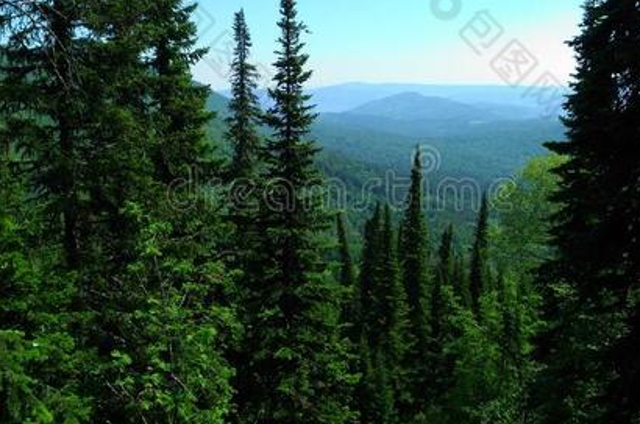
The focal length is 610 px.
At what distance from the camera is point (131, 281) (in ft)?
41.2

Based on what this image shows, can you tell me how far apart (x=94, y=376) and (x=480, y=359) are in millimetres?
20992

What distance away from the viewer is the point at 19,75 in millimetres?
11026

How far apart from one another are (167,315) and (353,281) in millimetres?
54084

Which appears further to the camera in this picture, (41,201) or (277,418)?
(277,418)

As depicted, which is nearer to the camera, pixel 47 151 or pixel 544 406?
pixel 47 151

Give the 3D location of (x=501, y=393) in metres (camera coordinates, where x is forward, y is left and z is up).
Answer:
(25.83, -7.63, -7.60)

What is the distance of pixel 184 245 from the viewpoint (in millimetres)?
14321

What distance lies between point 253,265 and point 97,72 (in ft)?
32.6

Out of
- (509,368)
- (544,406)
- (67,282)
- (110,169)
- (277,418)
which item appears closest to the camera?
(67,282)

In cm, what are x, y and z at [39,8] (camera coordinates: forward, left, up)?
(591, 268, 196)

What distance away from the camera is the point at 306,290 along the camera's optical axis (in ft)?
66.0

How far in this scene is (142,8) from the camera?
37.5ft

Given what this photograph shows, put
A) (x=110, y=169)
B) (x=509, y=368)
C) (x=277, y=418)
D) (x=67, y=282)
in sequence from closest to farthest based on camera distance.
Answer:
(x=67, y=282), (x=110, y=169), (x=277, y=418), (x=509, y=368)

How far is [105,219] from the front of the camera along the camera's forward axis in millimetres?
12286

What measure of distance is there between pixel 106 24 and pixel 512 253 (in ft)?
155

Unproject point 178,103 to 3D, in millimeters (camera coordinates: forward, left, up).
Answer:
(18556, 4245, 3278)

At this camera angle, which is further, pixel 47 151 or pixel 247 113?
pixel 247 113

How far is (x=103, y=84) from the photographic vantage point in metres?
11.5

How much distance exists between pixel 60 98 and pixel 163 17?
7141 millimetres

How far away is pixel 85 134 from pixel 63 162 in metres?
1.09

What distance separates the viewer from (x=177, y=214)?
14392 millimetres

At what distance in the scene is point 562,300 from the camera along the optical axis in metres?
17.2
